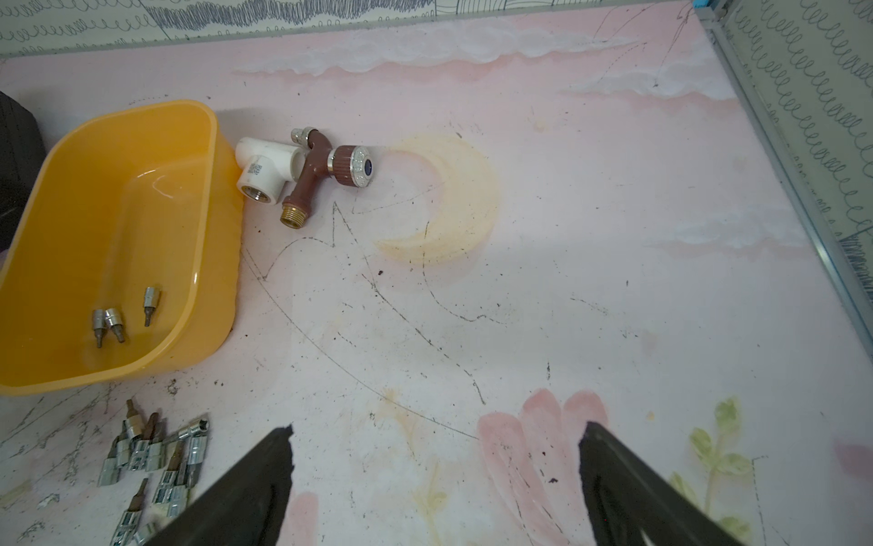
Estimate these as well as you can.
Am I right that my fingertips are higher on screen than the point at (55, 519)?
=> Yes.
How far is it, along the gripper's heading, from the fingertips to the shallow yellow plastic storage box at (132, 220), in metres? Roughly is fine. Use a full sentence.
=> The shallow yellow plastic storage box lies ahead of the gripper tips, along the gripper axis, by 0.25 m.
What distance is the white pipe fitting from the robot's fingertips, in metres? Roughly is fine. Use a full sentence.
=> Distance from the claw tips to the white pipe fitting is estimated at 0.31 m.
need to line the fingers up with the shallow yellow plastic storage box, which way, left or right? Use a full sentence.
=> To line up with the shallow yellow plastic storage box, the gripper must shift left.
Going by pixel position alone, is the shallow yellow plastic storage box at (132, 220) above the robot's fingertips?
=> Yes.
